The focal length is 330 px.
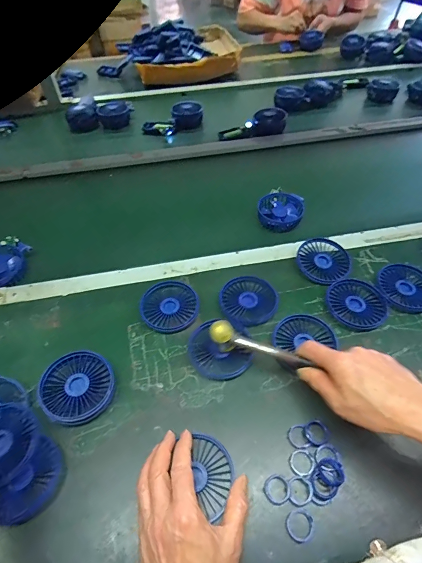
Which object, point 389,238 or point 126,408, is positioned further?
point 389,238

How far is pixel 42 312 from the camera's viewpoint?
0.507 m

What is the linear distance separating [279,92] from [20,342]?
906 millimetres

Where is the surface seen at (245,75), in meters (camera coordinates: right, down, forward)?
(0.123, -0.730, 1.166)

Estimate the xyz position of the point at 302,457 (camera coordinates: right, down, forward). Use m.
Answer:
(0.105, 0.202, 0.379)

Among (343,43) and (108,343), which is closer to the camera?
(108,343)

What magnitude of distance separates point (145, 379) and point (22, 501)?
17.8 cm

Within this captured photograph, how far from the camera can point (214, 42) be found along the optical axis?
1343 mm

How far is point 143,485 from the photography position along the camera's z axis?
335mm

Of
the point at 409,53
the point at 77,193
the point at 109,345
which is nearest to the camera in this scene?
the point at 109,345

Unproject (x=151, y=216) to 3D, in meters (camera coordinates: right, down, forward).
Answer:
(-0.166, -0.183, 0.923)

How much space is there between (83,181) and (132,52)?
2.015 ft

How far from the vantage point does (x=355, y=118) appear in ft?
3.356

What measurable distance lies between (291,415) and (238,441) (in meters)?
0.073

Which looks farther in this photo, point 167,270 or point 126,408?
point 167,270

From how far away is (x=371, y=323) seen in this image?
479 mm

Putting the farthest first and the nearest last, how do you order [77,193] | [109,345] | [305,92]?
[305,92] → [77,193] → [109,345]

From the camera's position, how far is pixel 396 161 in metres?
0.863

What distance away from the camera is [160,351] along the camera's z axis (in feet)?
1.528

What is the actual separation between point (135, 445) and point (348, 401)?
24.9cm

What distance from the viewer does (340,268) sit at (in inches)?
21.15

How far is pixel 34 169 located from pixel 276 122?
61.1 centimetres

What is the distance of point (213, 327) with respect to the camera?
1.371ft
